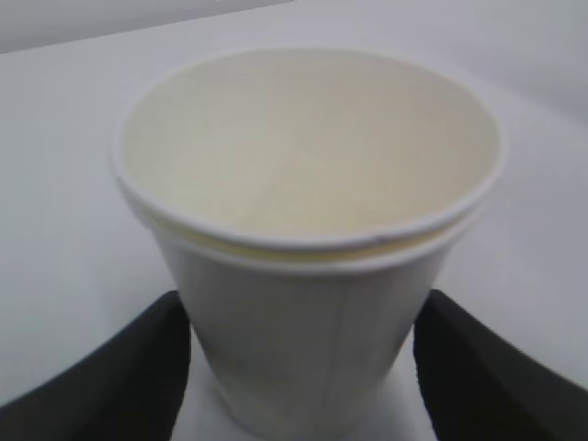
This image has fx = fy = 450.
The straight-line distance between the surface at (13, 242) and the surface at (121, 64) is 167 mm.
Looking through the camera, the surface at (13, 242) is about 185 mm away.
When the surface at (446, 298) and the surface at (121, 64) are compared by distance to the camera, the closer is the surface at (446, 298).
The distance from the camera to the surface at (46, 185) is 213 mm.
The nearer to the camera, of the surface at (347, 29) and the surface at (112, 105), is the surface at (112, 105).
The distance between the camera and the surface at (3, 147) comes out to 235 mm.
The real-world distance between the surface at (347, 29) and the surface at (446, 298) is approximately 304 mm.
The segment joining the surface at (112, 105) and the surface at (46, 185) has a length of 75 mm.
